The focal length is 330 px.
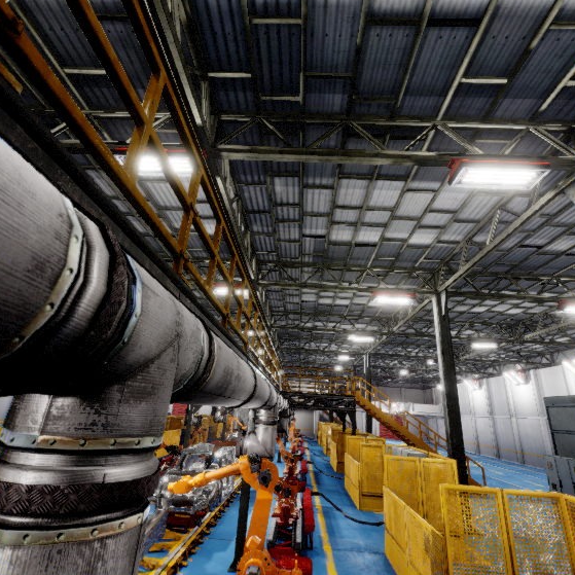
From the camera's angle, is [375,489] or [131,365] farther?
[375,489]

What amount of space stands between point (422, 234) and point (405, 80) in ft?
20.0

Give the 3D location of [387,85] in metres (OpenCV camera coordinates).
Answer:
(1.94, -3.92, 6.26)

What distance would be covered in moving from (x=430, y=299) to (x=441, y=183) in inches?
258

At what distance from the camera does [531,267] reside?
1312cm

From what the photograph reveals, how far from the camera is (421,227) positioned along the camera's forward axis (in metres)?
10.8

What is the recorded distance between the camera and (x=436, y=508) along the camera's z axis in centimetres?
885

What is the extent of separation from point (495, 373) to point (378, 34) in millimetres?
37251

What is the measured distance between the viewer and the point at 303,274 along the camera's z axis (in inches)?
603

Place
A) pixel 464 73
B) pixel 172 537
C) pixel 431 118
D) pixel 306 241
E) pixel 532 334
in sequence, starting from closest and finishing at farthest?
pixel 464 73 → pixel 431 118 → pixel 172 537 → pixel 306 241 → pixel 532 334

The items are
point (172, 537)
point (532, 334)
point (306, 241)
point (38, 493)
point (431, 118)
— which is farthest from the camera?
point (532, 334)

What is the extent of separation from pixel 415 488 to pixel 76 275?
10699mm

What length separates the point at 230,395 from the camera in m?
2.68

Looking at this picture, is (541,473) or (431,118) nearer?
(431,118)

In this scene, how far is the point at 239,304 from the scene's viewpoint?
5903 millimetres

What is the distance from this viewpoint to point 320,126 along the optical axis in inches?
286

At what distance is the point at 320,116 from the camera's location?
6.95 meters

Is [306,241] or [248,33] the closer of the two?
[248,33]

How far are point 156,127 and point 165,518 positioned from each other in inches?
297

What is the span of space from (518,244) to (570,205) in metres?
2.33

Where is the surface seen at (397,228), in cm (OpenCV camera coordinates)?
(374, -201, 1107)

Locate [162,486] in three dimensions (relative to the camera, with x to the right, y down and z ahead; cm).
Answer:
(-194, 306, 520)

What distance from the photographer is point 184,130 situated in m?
2.84
